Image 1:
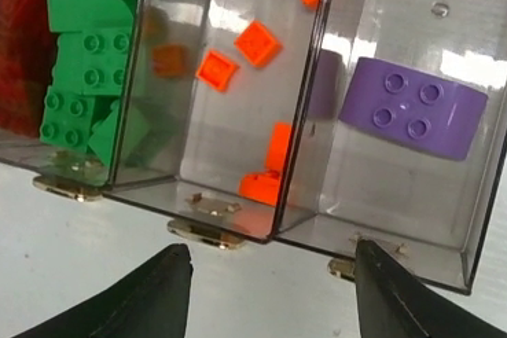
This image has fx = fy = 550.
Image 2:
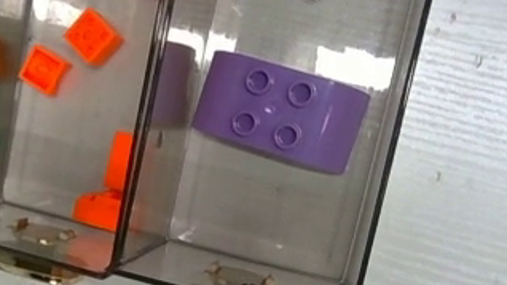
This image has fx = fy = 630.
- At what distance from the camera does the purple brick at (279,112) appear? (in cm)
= 22.9
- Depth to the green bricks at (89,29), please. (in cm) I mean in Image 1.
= 26.3
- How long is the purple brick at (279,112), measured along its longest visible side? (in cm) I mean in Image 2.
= 6.0
